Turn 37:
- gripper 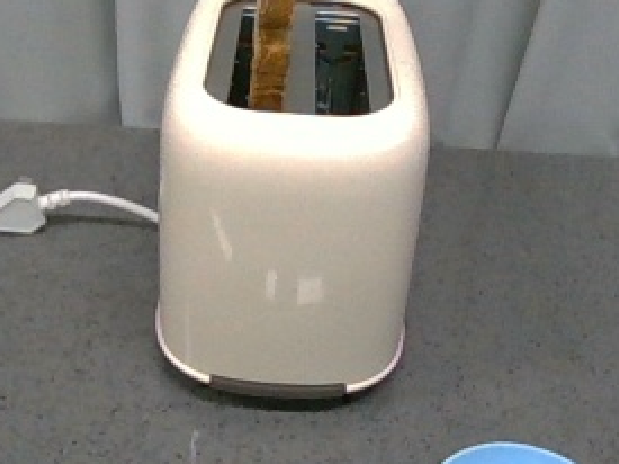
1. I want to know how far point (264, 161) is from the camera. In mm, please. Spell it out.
three hundred ninety-seven millimetres
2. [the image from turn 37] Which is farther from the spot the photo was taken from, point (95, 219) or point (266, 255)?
point (95, 219)
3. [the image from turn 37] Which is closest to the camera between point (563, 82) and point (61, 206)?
point (61, 206)
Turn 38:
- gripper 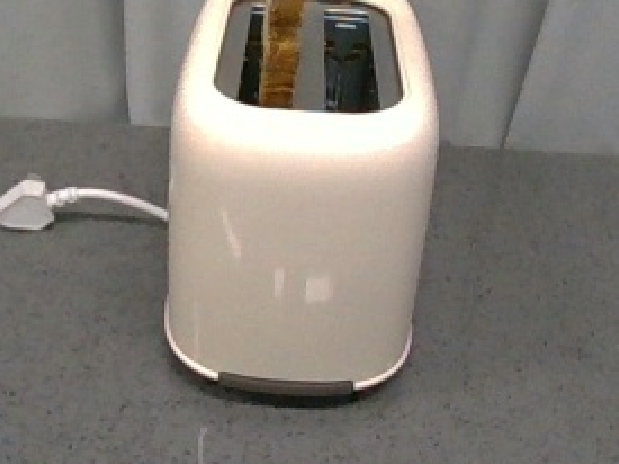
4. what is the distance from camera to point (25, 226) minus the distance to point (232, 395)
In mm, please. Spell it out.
one hundred ten millimetres
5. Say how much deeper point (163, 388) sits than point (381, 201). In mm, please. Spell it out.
seventy-two millimetres
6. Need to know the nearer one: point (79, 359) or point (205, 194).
point (205, 194)
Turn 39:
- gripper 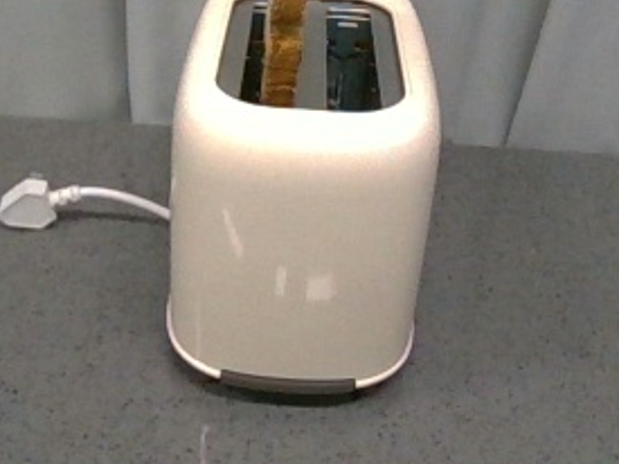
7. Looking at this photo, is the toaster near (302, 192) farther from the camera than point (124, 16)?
no
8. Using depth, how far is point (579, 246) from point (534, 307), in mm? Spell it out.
eighty-three millimetres
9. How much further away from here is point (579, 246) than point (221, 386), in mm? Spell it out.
one hundred thirty-eight millimetres
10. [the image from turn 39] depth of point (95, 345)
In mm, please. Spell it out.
five hundred five millimetres
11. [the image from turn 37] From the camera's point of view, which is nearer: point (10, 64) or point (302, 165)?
point (302, 165)
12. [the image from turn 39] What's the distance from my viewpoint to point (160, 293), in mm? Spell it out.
five hundred forty-seven millimetres
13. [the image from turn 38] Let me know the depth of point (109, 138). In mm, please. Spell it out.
seven hundred one millimetres
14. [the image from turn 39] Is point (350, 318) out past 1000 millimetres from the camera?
no
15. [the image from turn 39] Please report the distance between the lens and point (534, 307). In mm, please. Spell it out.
five hundred sixty-six millimetres
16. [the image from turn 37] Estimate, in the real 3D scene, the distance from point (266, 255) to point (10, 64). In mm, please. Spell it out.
three hundred eighty-four millimetres
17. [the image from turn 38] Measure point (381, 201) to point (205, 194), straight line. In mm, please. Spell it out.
eighty millimetres
